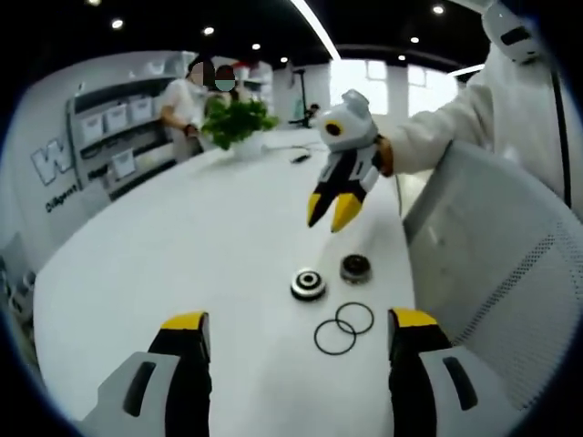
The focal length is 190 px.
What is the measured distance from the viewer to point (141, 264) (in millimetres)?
283

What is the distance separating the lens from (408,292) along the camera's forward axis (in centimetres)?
20.7

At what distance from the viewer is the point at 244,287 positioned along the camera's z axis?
0.242 meters

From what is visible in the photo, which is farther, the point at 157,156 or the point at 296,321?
the point at 157,156

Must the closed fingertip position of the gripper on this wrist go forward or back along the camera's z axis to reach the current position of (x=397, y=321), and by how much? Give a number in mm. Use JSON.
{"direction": "back", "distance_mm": 28}

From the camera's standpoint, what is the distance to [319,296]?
0.707ft

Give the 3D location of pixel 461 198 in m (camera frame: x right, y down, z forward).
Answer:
(0.251, -0.038, 0.212)

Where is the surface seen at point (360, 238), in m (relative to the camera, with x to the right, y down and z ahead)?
(0.107, 0.025, 0.309)

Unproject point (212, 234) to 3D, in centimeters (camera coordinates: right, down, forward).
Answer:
(-16.0, 2.0, 35.2)

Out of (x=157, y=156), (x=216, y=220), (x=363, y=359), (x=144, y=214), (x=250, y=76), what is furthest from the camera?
(x=250, y=76)

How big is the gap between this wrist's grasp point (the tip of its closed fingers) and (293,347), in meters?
0.086

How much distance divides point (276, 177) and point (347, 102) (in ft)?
1.281

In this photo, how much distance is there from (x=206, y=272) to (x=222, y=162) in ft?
2.446

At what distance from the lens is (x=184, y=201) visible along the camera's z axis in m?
0.506

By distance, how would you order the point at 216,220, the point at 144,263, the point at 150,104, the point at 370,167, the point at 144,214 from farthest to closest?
1. the point at 150,104
2. the point at 144,214
3. the point at 216,220
4. the point at 144,263
5. the point at 370,167

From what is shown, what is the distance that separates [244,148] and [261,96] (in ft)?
12.209

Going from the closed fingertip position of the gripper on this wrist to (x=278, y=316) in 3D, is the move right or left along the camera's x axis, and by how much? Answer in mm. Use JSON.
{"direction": "left", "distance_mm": 23}

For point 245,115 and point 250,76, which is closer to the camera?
point 245,115

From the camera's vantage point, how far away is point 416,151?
26.7 cm

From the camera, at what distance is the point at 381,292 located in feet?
0.706

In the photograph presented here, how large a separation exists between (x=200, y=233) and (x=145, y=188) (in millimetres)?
674

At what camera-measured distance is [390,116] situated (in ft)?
12.594

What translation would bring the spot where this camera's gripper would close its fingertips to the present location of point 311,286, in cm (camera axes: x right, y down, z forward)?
(1.4, 1.3, 9.8)

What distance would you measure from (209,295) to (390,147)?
34.8 cm

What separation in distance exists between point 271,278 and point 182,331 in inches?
7.28

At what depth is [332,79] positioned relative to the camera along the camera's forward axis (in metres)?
3.795
